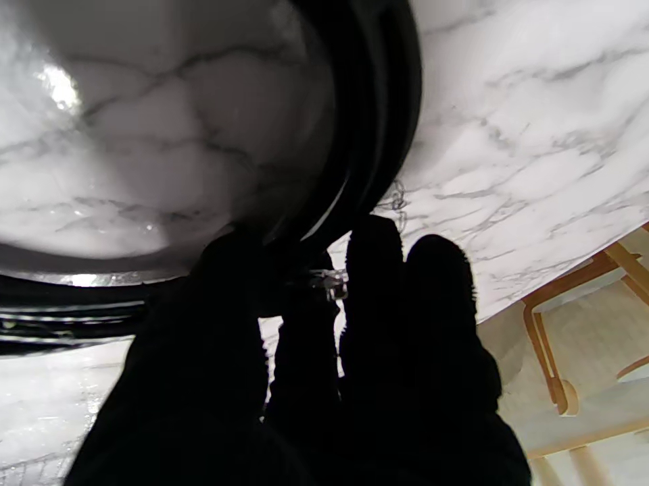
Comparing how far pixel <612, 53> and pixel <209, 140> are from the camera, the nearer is pixel <209, 140>.
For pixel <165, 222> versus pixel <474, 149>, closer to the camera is pixel <165, 222>.
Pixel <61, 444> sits 0.240 m from the camera.
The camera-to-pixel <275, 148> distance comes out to 0.096 m.
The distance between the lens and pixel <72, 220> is 0.090 m.
